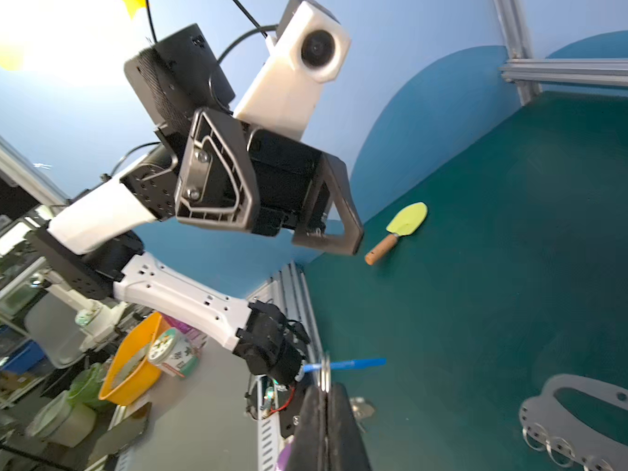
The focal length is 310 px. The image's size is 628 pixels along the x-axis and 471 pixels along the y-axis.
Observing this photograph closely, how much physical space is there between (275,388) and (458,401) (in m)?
0.309

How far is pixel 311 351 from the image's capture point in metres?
0.596

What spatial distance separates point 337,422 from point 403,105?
76.2cm

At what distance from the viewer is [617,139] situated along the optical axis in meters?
0.510

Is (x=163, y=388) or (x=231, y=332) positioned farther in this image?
(x=163, y=388)

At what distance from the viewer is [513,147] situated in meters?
0.652

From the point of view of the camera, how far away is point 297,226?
0.753ft

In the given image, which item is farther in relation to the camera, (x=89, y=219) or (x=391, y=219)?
(x=391, y=219)

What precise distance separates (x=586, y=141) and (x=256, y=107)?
649 mm

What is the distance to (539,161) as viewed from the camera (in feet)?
1.909

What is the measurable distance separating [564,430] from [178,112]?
46.5 centimetres

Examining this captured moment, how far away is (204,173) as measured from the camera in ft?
0.572

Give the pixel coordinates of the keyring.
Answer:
(625, 460)

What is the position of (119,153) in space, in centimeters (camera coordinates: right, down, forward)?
(-41.4, -16.5, 66.9)

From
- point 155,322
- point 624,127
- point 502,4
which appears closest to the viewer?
point 624,127

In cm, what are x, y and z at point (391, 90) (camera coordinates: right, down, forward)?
(18.1, -31.8, 70.9)

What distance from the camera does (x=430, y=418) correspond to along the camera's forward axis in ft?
1.318

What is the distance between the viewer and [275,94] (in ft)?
0.617
